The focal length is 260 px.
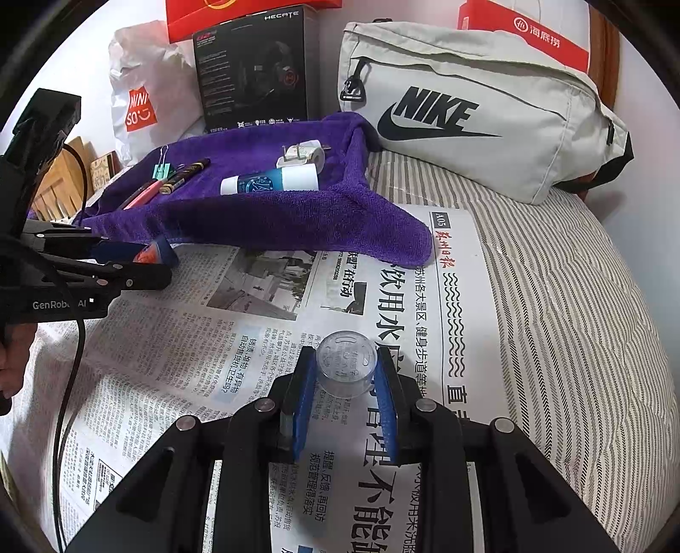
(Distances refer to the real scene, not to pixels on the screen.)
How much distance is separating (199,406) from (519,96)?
36.0 cm

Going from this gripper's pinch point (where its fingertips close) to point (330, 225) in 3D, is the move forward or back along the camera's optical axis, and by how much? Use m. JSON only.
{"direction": "forward", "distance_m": 0.035}

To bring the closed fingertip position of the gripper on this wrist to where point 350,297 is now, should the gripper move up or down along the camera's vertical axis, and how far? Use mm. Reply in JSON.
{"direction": "up", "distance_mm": 32}

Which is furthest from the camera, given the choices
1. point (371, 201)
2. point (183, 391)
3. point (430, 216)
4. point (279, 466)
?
point (430, 216)

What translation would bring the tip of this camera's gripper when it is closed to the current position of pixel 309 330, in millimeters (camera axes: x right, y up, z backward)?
(-20, 15, -7)

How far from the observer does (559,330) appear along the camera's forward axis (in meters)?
0.132

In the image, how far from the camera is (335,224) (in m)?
0.163

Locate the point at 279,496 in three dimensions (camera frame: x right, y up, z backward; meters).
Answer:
(-0.027, -0.084, -0.080)

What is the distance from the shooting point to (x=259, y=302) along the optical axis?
14.8 centimetres

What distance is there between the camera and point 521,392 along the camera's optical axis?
0.108 m

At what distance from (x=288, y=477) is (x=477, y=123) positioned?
0.319 m

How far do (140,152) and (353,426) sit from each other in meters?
0.580

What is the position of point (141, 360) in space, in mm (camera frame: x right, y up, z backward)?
(-122, -43, -117)

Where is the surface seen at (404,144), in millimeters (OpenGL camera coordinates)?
(71, 174, -274)

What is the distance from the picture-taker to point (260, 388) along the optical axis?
112 mm

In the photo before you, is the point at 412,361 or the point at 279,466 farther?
the point at 412,361

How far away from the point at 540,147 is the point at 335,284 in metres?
0.250

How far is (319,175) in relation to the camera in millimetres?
242

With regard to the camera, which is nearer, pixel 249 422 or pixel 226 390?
pixel 249 422

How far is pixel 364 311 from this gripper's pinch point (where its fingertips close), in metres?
0.030

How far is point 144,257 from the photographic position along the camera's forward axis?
152 mm

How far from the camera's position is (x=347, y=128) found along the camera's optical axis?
0.896 feet

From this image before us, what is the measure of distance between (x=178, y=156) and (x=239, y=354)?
0.354 metres

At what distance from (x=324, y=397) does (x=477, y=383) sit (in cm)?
7.5

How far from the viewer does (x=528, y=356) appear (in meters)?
0.122

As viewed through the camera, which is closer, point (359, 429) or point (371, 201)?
point (359, 429)

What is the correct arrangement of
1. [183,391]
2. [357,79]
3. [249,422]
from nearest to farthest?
[249,422], [183,391], [357,79]
